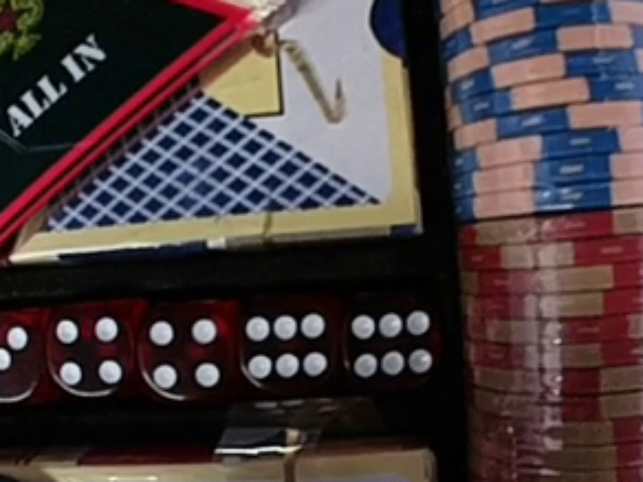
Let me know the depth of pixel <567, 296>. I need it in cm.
approx. 9.3cm
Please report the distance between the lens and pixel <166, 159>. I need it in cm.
approx. 11.2cm
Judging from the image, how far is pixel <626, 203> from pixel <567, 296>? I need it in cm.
approx. 1.4cm
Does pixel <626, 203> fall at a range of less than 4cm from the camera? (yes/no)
no
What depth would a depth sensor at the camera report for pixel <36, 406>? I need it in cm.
approx. 11.8cm
